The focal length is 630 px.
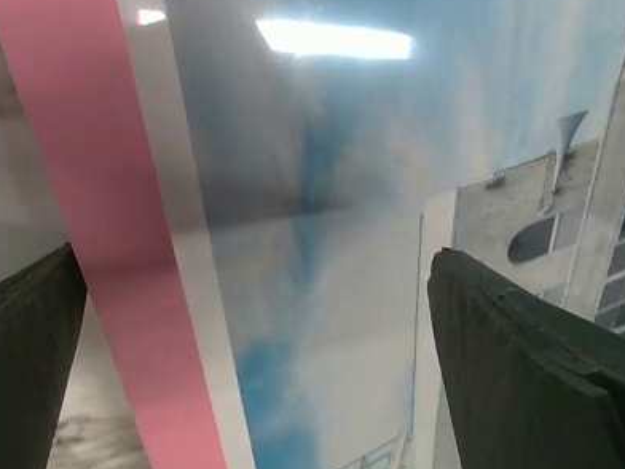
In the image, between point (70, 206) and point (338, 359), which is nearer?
point (70, 206)

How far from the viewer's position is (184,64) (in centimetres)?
12.8

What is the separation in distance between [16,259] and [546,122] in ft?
0.484

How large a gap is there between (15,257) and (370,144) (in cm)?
9.1

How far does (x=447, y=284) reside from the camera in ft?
0.450

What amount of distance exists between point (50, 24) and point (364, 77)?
73 mm

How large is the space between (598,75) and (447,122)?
2.02 inches

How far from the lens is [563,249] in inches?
8.66

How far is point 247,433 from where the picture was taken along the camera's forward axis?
203 mm

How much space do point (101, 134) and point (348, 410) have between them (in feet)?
0.455

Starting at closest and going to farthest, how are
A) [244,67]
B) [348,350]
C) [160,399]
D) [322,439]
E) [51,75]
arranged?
[51,75] → [244,67] → [160,399] → [348,350] → [322,439]

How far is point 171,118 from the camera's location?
0.133 metres

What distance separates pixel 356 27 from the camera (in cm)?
14.0

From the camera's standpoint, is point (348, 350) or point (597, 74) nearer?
point (597, 74)

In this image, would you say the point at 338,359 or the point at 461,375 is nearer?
the point at 461,375

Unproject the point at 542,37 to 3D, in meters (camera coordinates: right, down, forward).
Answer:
(0.061, -0.052, 0.163)

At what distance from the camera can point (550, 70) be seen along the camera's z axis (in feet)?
0.561

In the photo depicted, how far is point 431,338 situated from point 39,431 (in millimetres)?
136

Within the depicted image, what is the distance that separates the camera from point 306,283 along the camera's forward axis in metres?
0.178

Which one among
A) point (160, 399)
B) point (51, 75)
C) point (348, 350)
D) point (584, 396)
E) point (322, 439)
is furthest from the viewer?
point (322, 439)

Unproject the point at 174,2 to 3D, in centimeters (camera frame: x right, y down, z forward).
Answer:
(-2.7, -4.6, 12.0)

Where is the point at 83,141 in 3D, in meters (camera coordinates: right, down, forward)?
(-0.045, -0.018, 0.119)

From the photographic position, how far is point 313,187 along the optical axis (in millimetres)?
160
